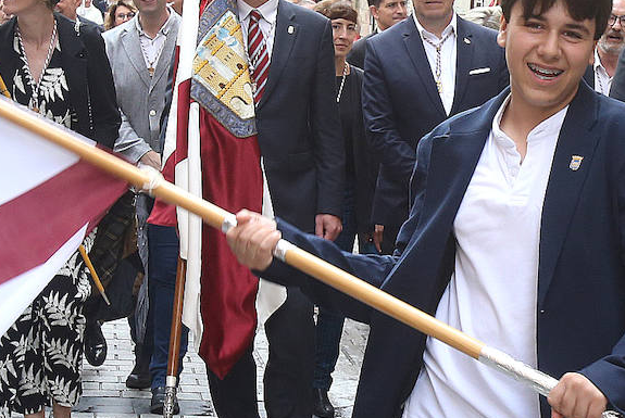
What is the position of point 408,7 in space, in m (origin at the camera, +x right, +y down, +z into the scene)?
(0.58, -1.24, 9.73)

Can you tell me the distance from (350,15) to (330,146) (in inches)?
111

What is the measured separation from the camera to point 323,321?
800cm

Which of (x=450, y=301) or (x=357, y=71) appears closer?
(x=450, y=301)

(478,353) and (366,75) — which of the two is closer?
(478,353)

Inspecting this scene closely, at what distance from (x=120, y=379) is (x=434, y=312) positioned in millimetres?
5256

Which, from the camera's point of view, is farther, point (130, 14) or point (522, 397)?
point (130, 14)

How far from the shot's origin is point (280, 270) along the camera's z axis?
10.9ft

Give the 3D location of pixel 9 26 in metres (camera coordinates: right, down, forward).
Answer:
(-1.27, -0.77, 6.58)

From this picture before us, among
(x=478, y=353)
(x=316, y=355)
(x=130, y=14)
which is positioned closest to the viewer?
(x=478, y=353)

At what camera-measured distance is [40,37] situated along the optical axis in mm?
6543

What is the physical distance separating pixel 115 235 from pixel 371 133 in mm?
1225

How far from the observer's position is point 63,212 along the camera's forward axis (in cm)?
348

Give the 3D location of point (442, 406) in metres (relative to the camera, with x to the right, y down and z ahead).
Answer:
(0.27, 0.41, 3.30)

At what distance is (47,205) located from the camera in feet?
11.4

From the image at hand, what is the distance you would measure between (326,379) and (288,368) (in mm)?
1443

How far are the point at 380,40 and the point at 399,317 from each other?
404 cm

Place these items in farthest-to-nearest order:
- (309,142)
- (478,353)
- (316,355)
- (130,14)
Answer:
(130,14)
(316,355)
(309,142)
(478,353)

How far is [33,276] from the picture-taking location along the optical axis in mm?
3461

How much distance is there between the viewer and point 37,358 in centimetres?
656

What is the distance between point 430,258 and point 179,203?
54cm

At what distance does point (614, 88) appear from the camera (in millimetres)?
6576

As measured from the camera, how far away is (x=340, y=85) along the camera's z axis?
8.17 metres
